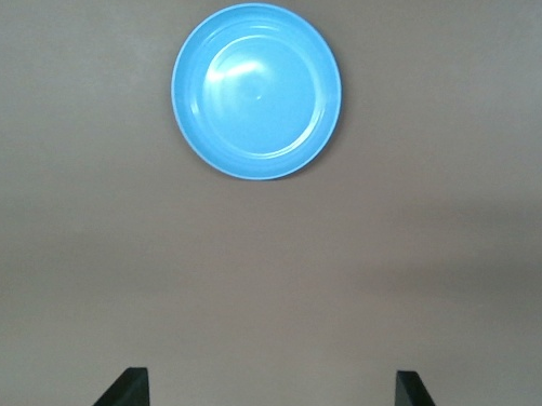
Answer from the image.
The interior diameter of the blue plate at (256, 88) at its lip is 7 inches.
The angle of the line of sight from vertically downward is 14 degrees.
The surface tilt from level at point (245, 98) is 1 degree.
